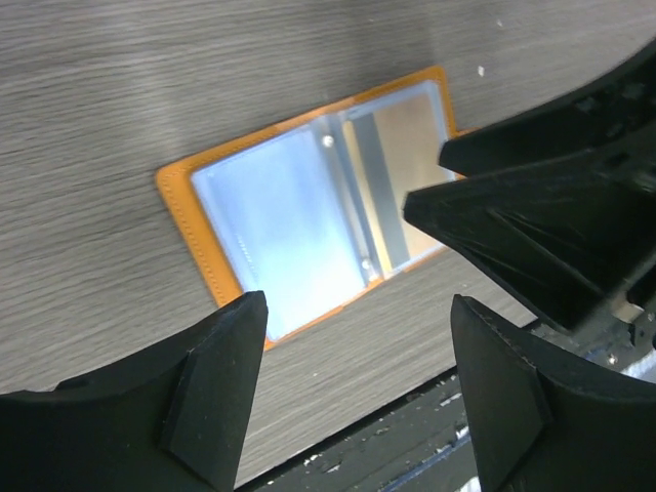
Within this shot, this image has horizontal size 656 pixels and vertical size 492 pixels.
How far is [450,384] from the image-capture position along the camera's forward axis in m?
0.311

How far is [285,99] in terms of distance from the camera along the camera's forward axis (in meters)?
0.211

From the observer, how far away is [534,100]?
0.912 feet

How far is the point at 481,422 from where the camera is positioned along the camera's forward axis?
110 mm

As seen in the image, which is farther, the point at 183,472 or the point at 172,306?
the point at 172,306

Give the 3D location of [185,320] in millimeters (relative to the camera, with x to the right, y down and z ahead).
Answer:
(-68, 36, 218)

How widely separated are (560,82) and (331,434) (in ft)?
0.899

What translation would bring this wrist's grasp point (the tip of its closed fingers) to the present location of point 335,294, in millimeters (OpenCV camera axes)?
(-5, 7, 89)

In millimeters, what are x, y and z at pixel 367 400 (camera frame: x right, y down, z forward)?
(26, 98, 281)

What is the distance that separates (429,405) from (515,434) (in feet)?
0.778

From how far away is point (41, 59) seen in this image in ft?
0.561

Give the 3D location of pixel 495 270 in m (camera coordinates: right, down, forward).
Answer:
(0.066, 0.009, 0.168)

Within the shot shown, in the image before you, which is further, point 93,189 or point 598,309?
point 93,189

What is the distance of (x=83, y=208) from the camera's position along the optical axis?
188 millimetres

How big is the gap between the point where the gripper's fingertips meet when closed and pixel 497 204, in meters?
0.062

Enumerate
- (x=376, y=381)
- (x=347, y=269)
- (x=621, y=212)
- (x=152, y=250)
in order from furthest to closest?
(x=376, y=381)
(x=347, y=269)
(x=152, y=250)
(x=621, y=212)

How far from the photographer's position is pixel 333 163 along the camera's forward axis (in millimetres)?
220

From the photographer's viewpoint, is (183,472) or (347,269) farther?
(347,269)

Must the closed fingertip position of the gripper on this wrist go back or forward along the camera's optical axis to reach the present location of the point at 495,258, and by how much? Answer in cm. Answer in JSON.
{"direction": "forward", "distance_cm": 2.0}

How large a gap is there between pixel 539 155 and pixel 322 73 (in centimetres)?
10.8

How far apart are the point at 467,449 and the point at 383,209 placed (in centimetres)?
21.7

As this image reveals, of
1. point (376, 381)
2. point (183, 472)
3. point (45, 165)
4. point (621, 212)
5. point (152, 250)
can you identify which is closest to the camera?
point (183, 472)

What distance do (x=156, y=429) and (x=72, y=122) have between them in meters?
0.149

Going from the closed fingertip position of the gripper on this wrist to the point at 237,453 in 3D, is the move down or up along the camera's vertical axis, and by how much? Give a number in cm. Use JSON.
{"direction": "down", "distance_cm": 3.7}

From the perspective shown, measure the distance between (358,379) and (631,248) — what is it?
0.178m

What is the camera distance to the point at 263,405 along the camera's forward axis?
9.81 inches

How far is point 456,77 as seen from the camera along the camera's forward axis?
248mm
